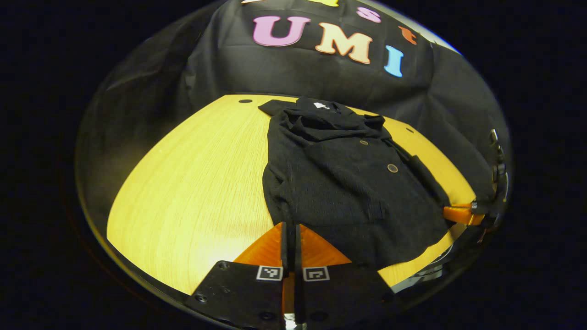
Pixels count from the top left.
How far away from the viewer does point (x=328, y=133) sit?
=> 285 millimetres
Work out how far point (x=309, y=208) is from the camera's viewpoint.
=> 155 millimetres
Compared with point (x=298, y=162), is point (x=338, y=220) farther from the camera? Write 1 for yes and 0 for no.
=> 0
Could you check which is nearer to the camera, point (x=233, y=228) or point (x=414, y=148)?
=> point (x=233, y=228)
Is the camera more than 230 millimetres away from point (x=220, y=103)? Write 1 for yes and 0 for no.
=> 1
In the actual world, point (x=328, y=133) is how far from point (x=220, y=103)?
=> 415 millimetres
